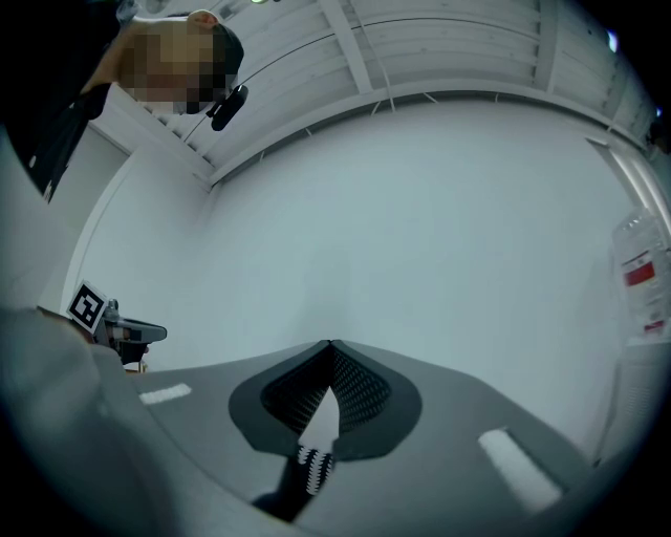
Estimate, in the real 3D scene, the distance from the point at <306, 125> to the point at <305, 135>. Measure in m.
Answer:
roughly 0.144 m
what depth is the point at <434, 235> at
Measure in m.
Answer:
Roughly 0.536 m from the viewpoint.
How far do you reckon the point at <190, 213> is from the point at <444, 346> (m)?
Answer:
It's about 2.241 m.
If I'm looking through this camera, how far away is the point at <444, 346> (m)?
Answer:
Its depth is about 0.408 m.
